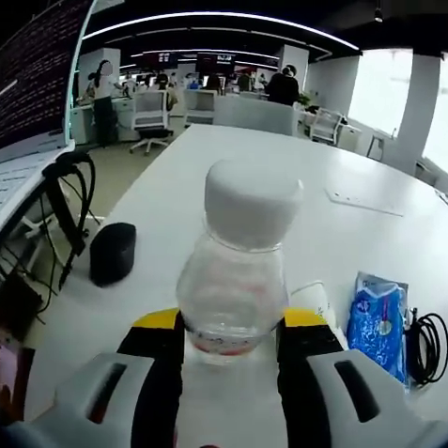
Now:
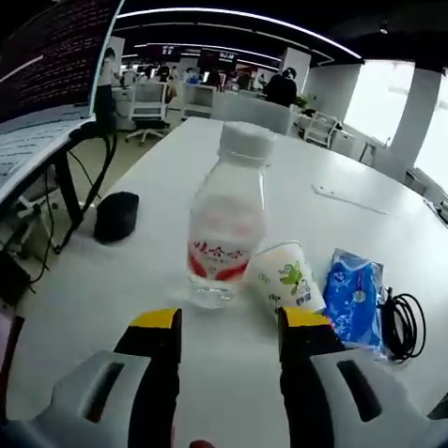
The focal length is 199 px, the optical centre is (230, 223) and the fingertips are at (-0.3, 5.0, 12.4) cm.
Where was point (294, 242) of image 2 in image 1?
[316, 283]
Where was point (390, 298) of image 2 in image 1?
[415, 320]
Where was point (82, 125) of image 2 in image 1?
[57, 157]
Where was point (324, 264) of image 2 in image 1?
[346, 290]
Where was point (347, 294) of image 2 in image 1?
[371, 326]
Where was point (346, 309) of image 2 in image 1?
[370, 344]
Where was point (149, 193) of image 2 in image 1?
[148, 221]
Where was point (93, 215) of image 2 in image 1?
[87, 253]
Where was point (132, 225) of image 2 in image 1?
[131, 262]
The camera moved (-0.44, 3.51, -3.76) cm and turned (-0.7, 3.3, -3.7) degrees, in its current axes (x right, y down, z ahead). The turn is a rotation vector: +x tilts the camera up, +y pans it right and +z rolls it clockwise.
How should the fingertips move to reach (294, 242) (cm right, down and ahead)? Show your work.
Same point in image 1: (316, 283)
Lens distortion: too large to triangulate
Estimated depth ≈ 20.5 cm
Right of the camera ≈ 6.9 cm
Down from the camera ≈ 2.1 cm
From the fingertips = (right, down, depth) − fingertips = (6.9, 2.1, 20.5) − (-0.3, 5.0, 12.4) = (7.2, -2.9, 8.1) cm
Is that point where the fingertips would close? no
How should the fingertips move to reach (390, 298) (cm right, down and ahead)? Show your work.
Same point in image 1: (415, 320)
Lens distortion: too large to triangulate
Estimated depth ≈ 21.0 cm
Right of the camera ≈ 24.1 cm
Down from the camera ≈ 11.3 cm
From the fingertips = (right, down, depth) − fingertips = (24.1, 11.3, 21.0) − (-0.3, 5.0, 12.4) = (24.4, 6.3, 8.6) cm
Is that point where the fingertips would close? no
